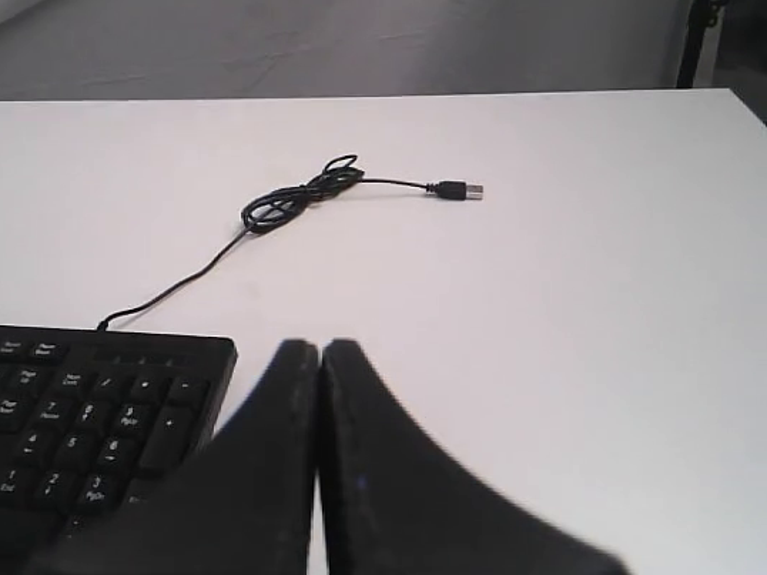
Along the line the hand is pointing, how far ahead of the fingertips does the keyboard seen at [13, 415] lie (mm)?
180
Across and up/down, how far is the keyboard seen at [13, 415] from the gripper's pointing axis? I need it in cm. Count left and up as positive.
[+13.8, -12.2]
